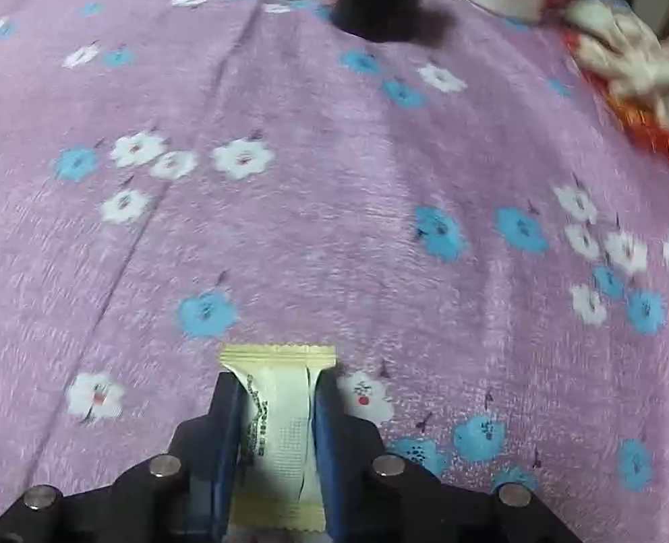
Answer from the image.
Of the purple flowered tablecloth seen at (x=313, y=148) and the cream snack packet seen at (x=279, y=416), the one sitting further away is the purple flowered tablecloth.
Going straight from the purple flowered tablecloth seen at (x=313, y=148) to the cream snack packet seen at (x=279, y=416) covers 12 centimeters.
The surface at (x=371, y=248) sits 16 centimeters from the camera.
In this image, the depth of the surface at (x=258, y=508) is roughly 10 centimeters.
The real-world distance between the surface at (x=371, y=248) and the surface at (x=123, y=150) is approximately 12 centimeters.
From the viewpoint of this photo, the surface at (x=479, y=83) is 22 centimeters away.
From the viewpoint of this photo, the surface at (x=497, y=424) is 13 centimeters away.
